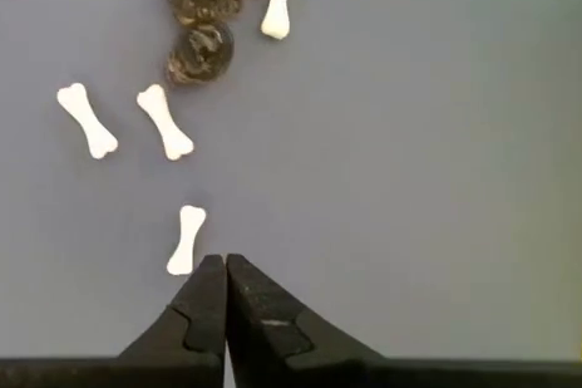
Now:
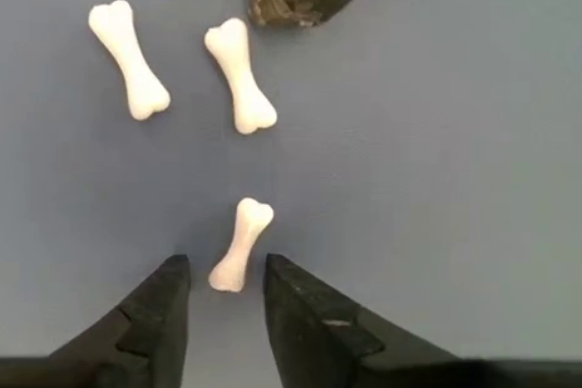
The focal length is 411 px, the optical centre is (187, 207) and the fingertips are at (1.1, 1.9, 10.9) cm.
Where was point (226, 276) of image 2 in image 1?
[179, 264]
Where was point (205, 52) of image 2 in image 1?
[138, 107]
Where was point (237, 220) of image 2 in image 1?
[181, 222]
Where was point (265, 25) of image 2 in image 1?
[175, 86]
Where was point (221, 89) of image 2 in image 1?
[153, 131]
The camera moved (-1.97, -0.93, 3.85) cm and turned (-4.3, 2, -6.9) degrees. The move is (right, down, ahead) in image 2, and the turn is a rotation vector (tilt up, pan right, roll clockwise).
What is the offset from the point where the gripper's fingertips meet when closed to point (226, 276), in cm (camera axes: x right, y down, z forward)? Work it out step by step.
Same point in image 1: (179, 264)
Lens distortion: small
With the camera's turn undone = (179, 264) rotated by (4.3, -2, 6.9) degrees = (160, 231)
Disparity in x = 160 − 226 = -66 px
Pixels from centre = 160 − 187 = -27 px
Depth = (focal length × move right − pixels from centre × move ahead) ÷ disparity = (411 × (-1.97) − (-27) × 3.85) ÷ (-66) = (-809.67 − (-103.95)) ÷ (-66) = -705.72 ÷ (-66) = 10.7 cm
Right of the camera = (x − centre x) × depth ÷ focal length = (226 − 187) × 10.7 ÷ 411 = 1.0 cm
Down from the camera = (y − centre y) × depth ÷ focal length = (276 − 207) × 10.7 ÷ 411 = 1.8 cm
Offset = (right, down, depth) − fingertips = (1.0, 1.8, 10.7) − (1.1, 1.9, 10.9) = (-0.1, -0.1, -0.2) cm
Would closing now pinch that exact spot? yes
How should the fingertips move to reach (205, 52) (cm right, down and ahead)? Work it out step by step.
Same point in image 1: (138, 107)
Lens distortion: small
With the camera's turn undone = (138, 107) rotated by (4.3, -2, 6.9) degrees = (137, 67)
Disparity in x = 137 − 205 = -68 px
Pixels from centre = 137 − 187 = -50 px
Depth = (focal length × move right − pixels from centre × move ahead) ÷ disparity = (411 × (-1.97) − (-50) × 3.85) ÷ (-68) = (-809.67 − (-192.5)) ÷ (-68) = -617.17 ÷ (-68) = 9.1 cm
Right of the camera = (x − centre x) × depth ÷ focal length = (205 − 187) × 9.1 ÷ 411 = 0.4 cm
Down from the camera = (y − centre y) × depth ÷ focal length = (52 − 207) × 9.1 ÷ 411 = -3.4 cm
Offset = (right, down, depth) − fingertips = (0.4, -3.4, 9.1) − (1.1, 1.9, 10.9) = (-0.7, -5.3, -1.8) cm
Would closing now pinch that exact spot? no
